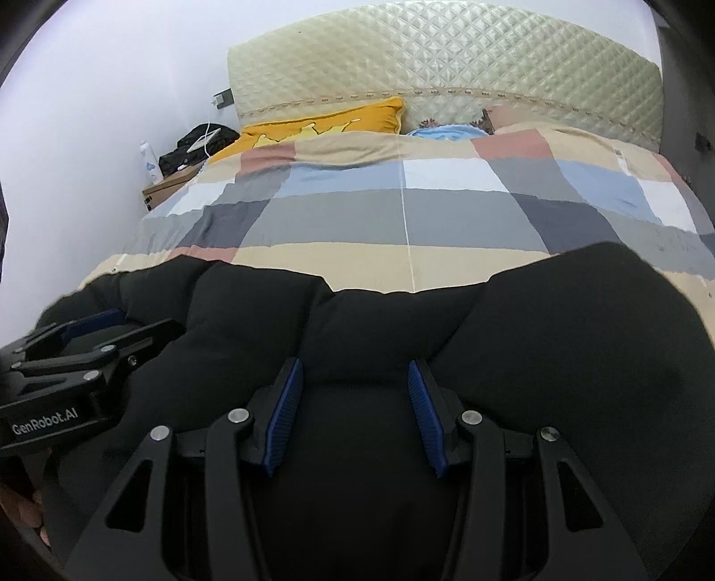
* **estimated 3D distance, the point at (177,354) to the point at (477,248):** 0.318 m
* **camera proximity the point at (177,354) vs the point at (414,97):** the point at (177,354)
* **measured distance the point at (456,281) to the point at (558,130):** 0.583 m
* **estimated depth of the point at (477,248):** 0.307 m
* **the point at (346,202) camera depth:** 0.440 m
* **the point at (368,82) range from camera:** 0.717 m
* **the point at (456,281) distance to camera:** 0.278 m
